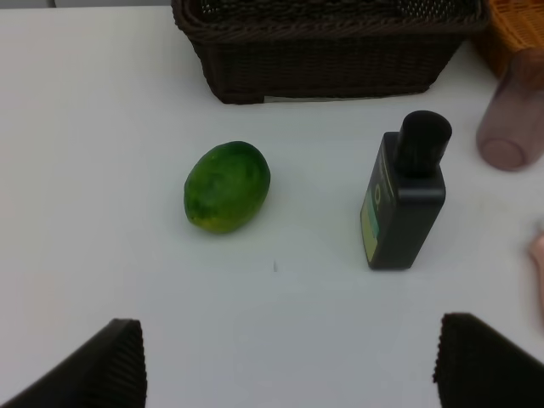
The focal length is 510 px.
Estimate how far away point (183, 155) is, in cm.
49.0
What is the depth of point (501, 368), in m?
0.09
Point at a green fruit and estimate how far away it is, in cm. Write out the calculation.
Position in the image: (226, 186)
Endpoints: (200, 228), (254, 147)
Size in the image = √((254 - 200)² + (228 - 147)²) = 97 px
Actual size ≈ 8.0 cm
Depth = focal length × actual size / size in the image = 510 × 8.0 / 97 = 42.1 cm
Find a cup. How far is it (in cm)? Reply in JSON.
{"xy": [510, 119], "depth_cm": 45.9}
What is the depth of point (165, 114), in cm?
51.9
